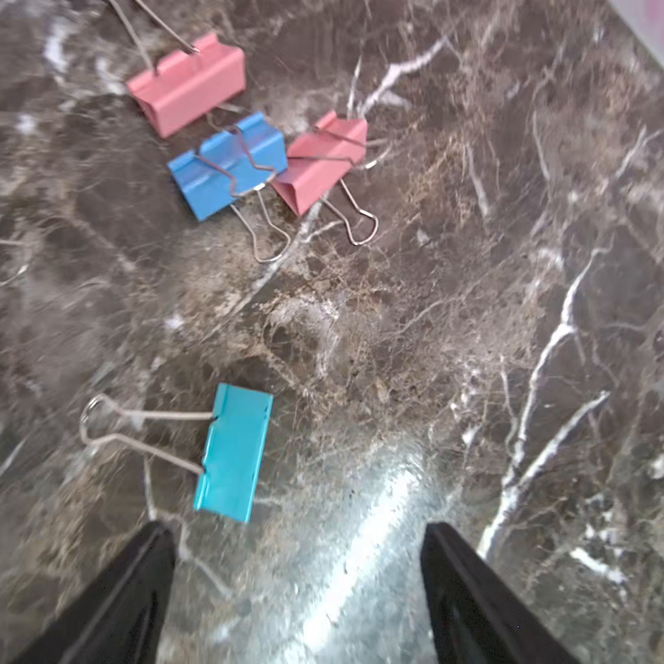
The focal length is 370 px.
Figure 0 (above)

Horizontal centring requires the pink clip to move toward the right.
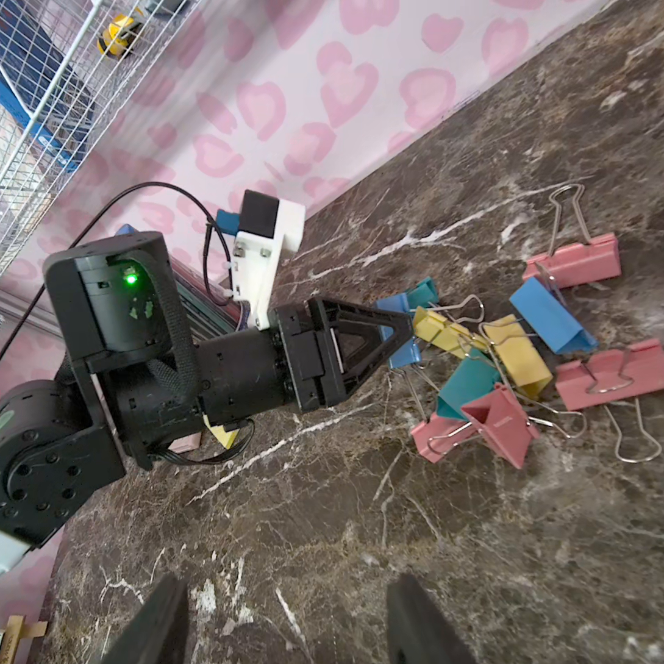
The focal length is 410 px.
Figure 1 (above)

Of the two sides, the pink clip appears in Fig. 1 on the right.
